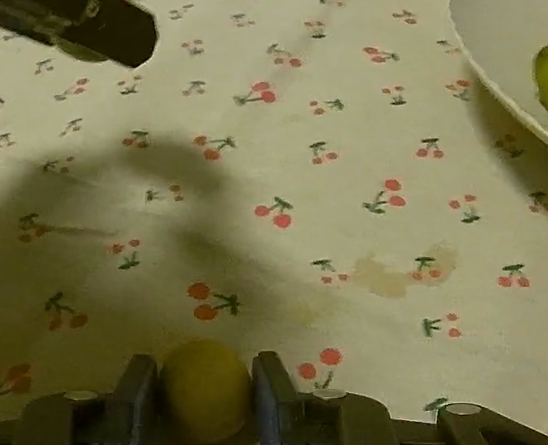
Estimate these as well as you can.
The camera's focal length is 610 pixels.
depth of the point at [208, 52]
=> The point at [208, 52] sits about 28.5 centimetres away.
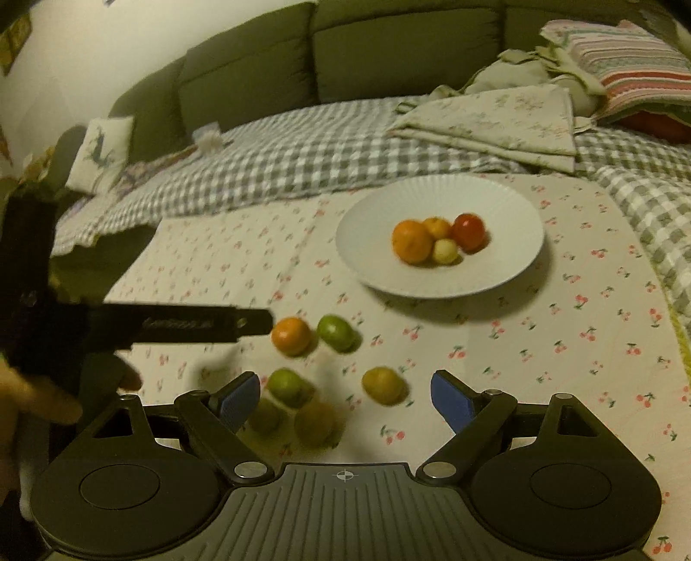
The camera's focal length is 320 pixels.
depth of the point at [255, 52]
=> The point at [255, 52] sits about 83.6 centimetres away.
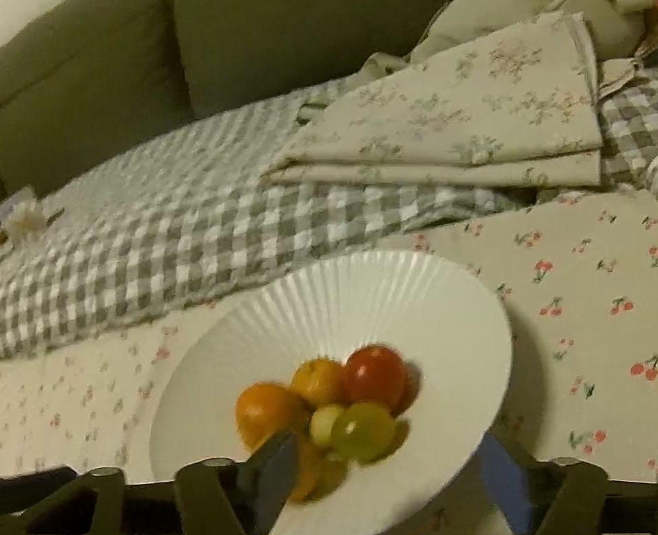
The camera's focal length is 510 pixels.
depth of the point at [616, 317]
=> The point at [616, 317] sits about 24.5 centimetres away.
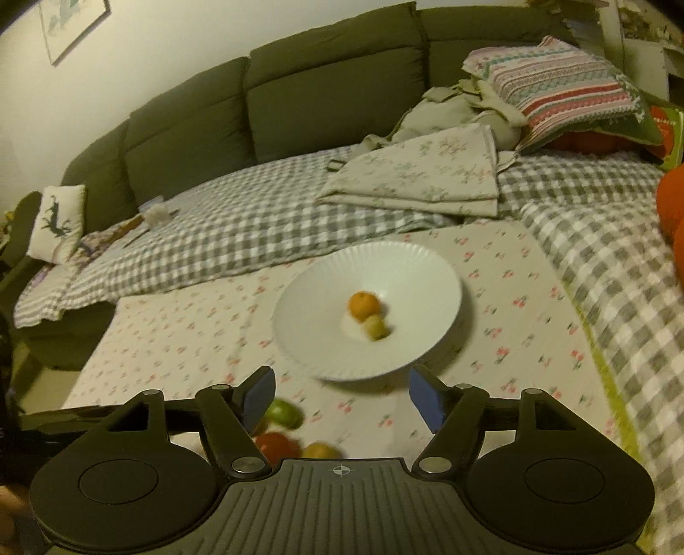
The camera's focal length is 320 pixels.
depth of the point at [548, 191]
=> The point at [548, 191] sits about 42.1 centimetres away.
